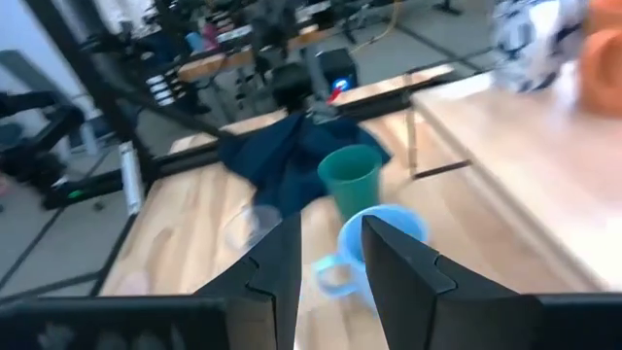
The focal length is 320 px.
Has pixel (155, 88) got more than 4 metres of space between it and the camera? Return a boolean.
False

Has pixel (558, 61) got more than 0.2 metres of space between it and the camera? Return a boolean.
True

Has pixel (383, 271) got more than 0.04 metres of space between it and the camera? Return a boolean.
True

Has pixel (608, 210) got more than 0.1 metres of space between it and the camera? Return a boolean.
True

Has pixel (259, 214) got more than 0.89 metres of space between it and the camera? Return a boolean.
False

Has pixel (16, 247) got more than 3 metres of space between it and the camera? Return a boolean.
False

